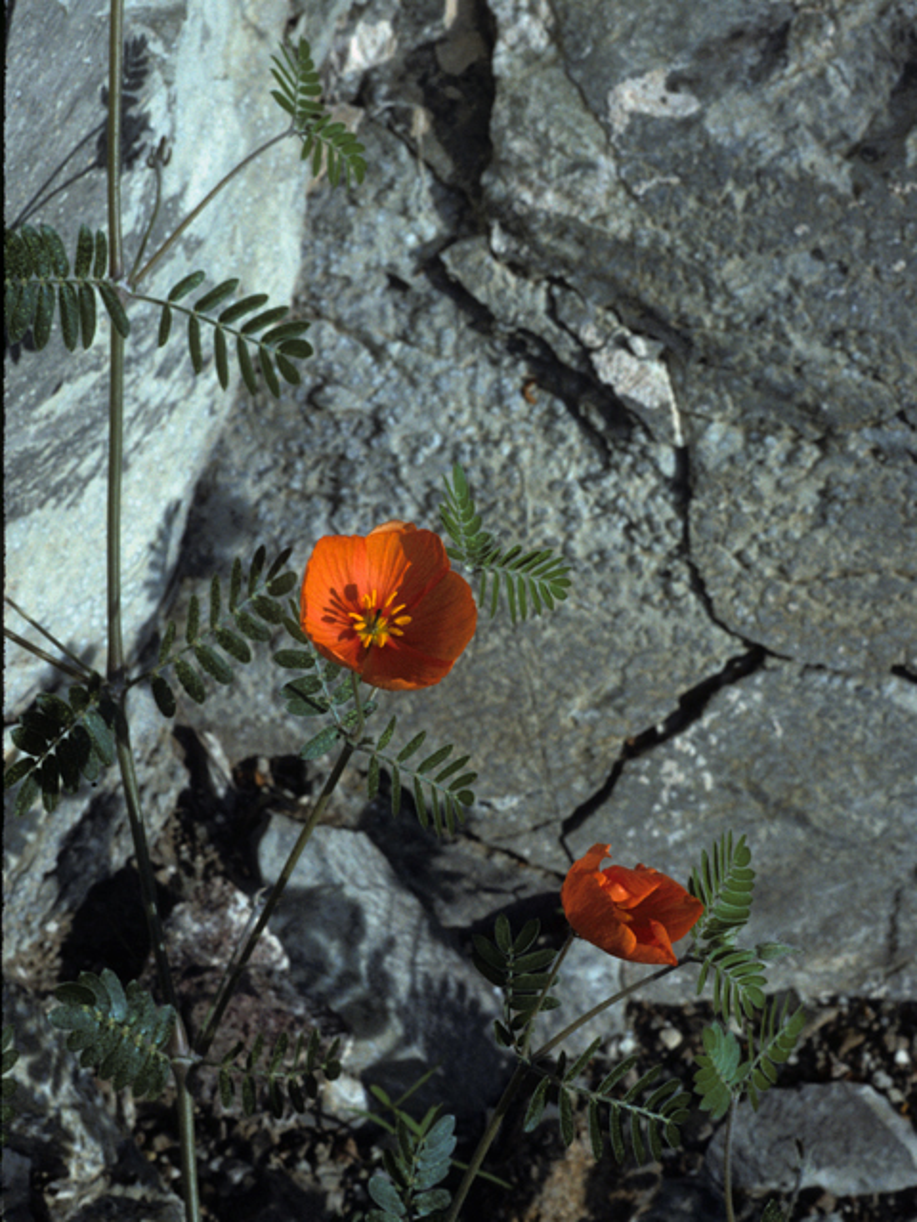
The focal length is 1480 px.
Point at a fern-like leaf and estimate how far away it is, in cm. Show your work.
Pixel: (220, 631)
Edges: (155, 699), (289, 548)
Span in the image = √((289 − 155)² + (699 − 548)²) = 202 px
Real span ≈ 4.8 cm
Distance = focal length × real span / span in the image = 1480 × 4.8 / 202 = 35.2 cm
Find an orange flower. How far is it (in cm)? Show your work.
Pixel: (386, 606)
Edges: (310, 560), (461, 650)
Span in the image = √((461 − 310)² + (650 − 560)²) = 176 px
Real span ≈ 4.3 cm
Distance = focal length × real span / span in the image = 1480 × 4.3 / 176 = 36.2 cm
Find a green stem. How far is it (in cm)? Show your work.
Pixel: (272, 904)
Edges: (199, 1053), (352, 743)
Span in the image = √((352 − 199)² + (1053 − 743)²) = 346 px
Real span ≈ 8.7 cm
Distance = focal length × real span / span in the image = 1480 × 8.7 / 346 = 37.2 cm
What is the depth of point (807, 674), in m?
0.502
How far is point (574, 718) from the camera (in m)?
0.516
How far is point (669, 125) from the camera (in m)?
0.456
